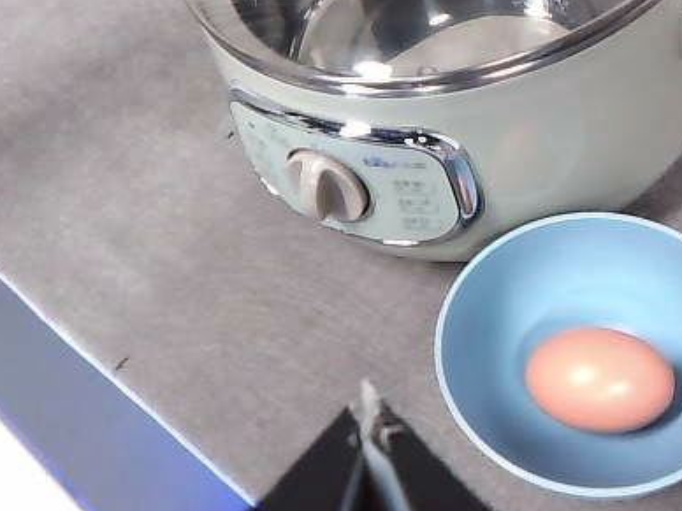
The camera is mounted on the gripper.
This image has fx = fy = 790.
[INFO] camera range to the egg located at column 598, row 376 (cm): 31.5
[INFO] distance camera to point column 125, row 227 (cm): 47.5
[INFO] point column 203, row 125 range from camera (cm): 50.4
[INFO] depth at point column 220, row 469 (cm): 37.5
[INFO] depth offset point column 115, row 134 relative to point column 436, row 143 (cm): 21.6
